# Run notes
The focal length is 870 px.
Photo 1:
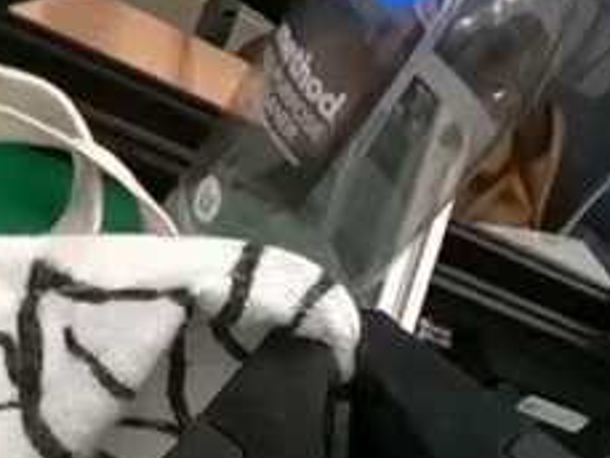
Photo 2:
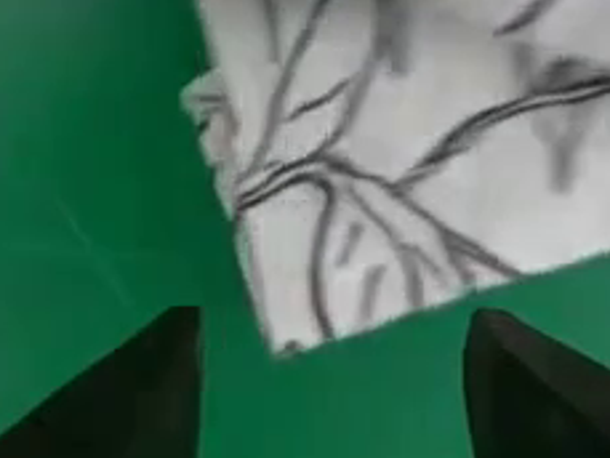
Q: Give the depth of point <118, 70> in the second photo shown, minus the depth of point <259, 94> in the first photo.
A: -15.9cm.
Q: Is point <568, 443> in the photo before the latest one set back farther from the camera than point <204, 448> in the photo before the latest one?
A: Yes.
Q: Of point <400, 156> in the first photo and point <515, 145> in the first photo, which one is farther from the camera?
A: Point <515, 145> in the first photo.
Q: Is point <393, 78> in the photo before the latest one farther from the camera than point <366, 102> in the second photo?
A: Yes.
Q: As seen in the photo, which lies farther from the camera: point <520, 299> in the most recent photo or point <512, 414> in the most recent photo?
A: Point <520, 299> in the most recent photo.
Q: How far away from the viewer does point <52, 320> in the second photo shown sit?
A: 15.0cm.
